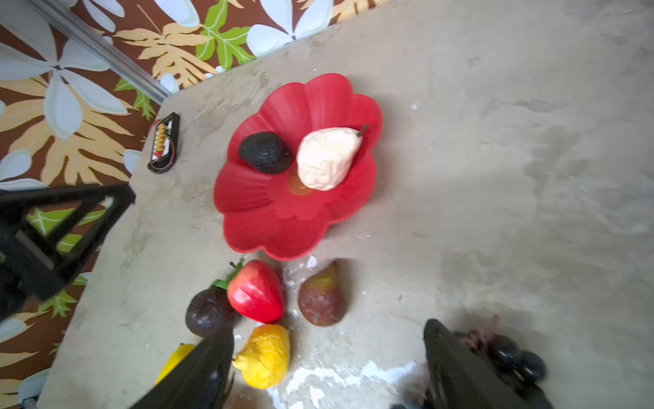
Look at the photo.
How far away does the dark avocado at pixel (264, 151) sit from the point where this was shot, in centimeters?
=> Approximately 32.6 cm.
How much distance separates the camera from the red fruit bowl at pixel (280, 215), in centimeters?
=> Approximately 33.5 cm.
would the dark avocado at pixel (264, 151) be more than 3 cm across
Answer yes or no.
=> Yes.
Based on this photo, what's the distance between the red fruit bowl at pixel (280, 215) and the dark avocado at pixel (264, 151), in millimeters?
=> Approximately 88 mm.
